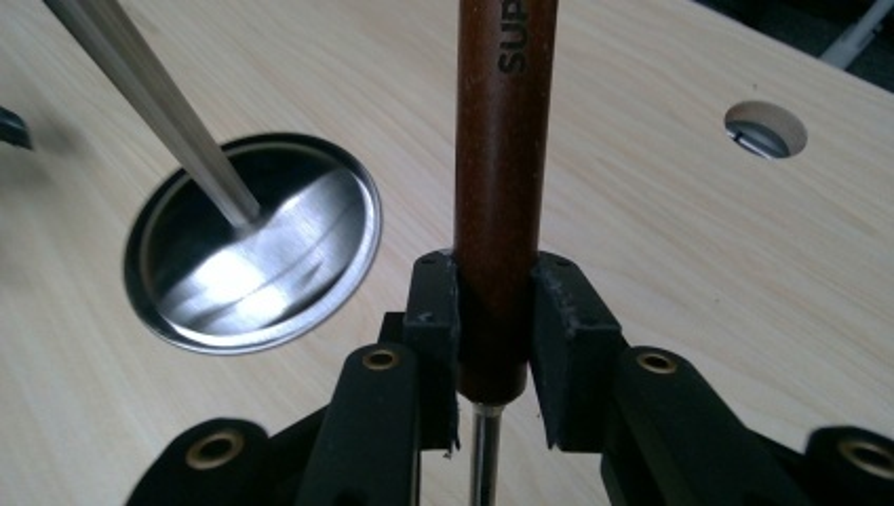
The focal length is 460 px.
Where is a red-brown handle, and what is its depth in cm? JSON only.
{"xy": [507, 28], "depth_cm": 7.5}
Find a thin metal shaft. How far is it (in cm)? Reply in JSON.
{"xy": [197, 148], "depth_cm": 19.8}
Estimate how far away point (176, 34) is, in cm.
35.4
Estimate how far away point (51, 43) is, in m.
0.356
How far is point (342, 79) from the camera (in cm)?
32.0
